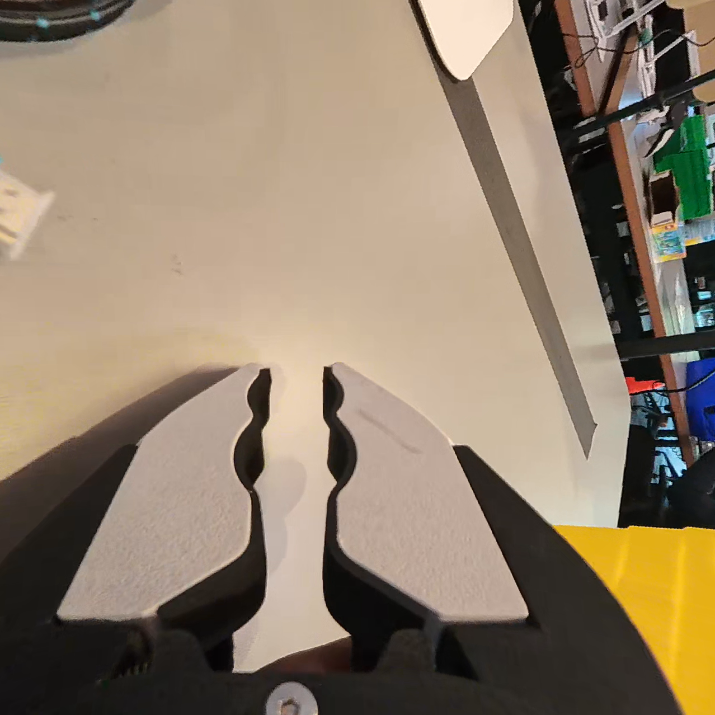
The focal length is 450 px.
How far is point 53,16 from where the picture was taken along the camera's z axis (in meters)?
0.102

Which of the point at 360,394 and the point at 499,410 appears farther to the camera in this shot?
the point at 499,410

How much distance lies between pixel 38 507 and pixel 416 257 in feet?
0.642

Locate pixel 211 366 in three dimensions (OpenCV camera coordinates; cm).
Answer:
(-4.6, 0.4, 13.4)

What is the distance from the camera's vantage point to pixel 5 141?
98 millimetres

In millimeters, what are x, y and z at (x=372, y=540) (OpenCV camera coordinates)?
(2, 31, 72)

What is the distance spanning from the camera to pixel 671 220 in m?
1.593

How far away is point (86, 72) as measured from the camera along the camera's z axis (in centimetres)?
11.6

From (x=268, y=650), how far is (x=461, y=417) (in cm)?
16.0

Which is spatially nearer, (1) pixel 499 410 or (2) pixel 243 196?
(2) pixel 243 196

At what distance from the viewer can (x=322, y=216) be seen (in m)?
0.184

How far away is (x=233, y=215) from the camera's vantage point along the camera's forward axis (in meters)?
0.148

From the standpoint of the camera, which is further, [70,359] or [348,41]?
[348,41]

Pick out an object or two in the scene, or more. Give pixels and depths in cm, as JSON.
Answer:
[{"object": "yellow bin", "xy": [713, 655], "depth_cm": 21.4}]

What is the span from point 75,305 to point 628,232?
1.832 metres

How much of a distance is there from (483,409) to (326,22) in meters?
0.208

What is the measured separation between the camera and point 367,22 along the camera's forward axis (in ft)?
0.739

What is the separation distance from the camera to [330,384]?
0.389 ft
